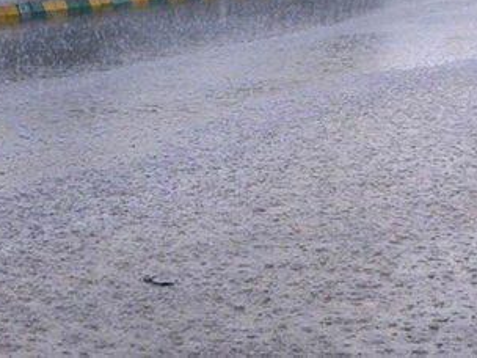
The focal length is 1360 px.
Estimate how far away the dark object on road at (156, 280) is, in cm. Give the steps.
Opposite edges: (141, 277), (173, 285)
Real span ~ 13.6 cm
Span in the image = sqrt((173 - 141)**2 + (285 - 277)**2) = 33 px
Distance from the camera = focal length * real span / span in the image = 1360 * 13.6 / 33 = 560.5 cm
